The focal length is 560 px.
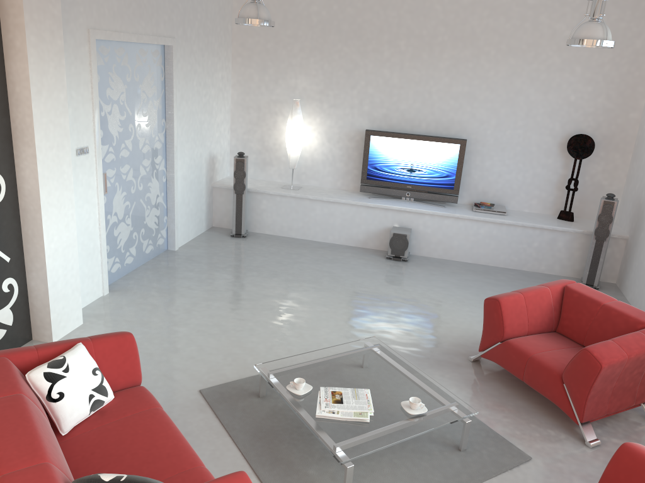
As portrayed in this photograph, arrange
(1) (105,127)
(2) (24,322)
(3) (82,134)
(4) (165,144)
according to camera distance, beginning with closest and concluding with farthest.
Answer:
(2) (24,322) → (3) (82,134) → (1) (105,127) → (4) (165,144)

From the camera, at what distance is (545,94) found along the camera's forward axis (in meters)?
7.21

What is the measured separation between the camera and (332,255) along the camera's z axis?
7.34m

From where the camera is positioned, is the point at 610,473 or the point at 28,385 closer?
the point at 610,473

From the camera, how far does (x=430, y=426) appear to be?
3.52 metres

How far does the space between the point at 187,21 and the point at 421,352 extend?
4663 millimetres

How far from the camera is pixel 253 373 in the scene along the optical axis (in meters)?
4.50

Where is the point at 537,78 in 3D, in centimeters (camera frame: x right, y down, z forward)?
(276, -210, 717)

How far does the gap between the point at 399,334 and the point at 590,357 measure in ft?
6.13

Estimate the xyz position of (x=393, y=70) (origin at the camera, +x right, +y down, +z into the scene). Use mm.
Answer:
(967, -2313, 7556)

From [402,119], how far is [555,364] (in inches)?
175

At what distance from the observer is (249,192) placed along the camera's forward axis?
7909mm

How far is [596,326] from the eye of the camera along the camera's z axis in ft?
14.7

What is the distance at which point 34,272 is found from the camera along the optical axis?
14.9 feet

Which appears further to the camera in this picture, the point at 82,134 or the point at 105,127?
the point at 105,127

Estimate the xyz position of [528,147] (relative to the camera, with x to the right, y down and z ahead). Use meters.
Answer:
(2.75, -1.25, 7.43)

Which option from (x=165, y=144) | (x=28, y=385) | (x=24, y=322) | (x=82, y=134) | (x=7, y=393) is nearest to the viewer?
(x=7, y=393)

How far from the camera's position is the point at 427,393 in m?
3.88

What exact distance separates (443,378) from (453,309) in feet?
4.75

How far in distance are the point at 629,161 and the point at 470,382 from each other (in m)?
4.37

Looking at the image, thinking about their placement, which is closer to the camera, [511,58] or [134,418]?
[134,418]

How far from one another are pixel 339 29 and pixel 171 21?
7.74 ft

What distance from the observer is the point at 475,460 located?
368 centimetres
